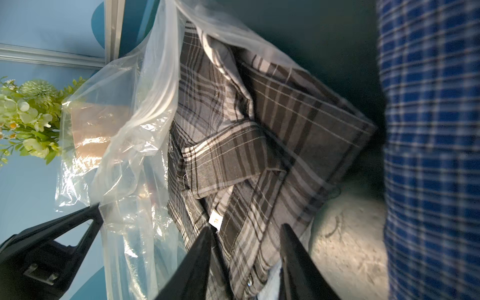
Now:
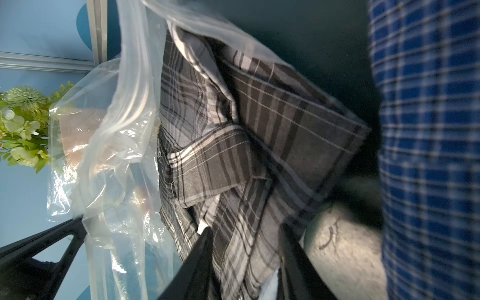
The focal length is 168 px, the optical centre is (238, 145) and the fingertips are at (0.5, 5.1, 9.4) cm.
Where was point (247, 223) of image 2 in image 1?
[260, 211]
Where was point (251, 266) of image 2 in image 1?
[262, 251]
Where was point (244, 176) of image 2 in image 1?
[259, 168]
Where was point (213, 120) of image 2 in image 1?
[230, 117]
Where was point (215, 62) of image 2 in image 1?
[235, 65]
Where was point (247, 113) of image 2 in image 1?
[263, 111]
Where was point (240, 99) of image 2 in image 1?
[257, 98]
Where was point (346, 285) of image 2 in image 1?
[350, 269]
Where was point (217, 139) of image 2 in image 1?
[233, 134]
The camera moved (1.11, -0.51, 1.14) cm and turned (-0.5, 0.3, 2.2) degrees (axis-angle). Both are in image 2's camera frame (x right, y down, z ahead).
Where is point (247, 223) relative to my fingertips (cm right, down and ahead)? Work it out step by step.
Match in image 1: (260, 211)
Lens distortion: small
With the camera's turn undone = (260, 211) rotated by (0.5, -0.3, -2.2) degrees = (262, 208)
Parallax in x = 262 − 247 = 15 px
Pixels from centre = 262 − 238 = 24 px
Depth = (focal length × move right − pixels from centre × move ahead) / parallax = (168 × 1.11 − 24 × 1.14) / 15 = (186.48 − 27.36) / 15 = 159.12 / 15 = 10.6 cm
Right of the camera ≈ 0.6 cm
Down from the camera ≈ 4.6 cm
Offset = (right, down, depth) − fingertips = (0.6, 4.6, 10.6) − (0.5, 5.1, 9.4) = (0.1, -0.5, 1.2) cm
Between the fingers? maybe
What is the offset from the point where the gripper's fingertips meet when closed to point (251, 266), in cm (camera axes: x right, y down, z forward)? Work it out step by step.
Match in image 1: (262, 251)
Lens distortion: small
With the camera's turn undone = (262, 251) rotated by (0.5, -0.3, -2.2) degrees = (265, 248)
Parallax in y = 248 − 266 = -18 px
Pixels from centre = 248 − 145 = 103 px
Depth = (focal length × move down − pixels from centre × move ahead) / parallax = (168 × (-0.51) − 103 × 1.14) / (-18) = (-85.68 − 117.42) / (-18) = -203.1 / (-18) = 11.3 cm
Right of the camera ≈ 0.9 cm
Down from the camera ≈ 7.6 cm
Offset = (right, down, depth) − fingertips = (0.9, 7.6, 11.3) − (0.5, 5.1, 9.4) = (0.4, 2.5, 1.9) cm
Between the fingers? no
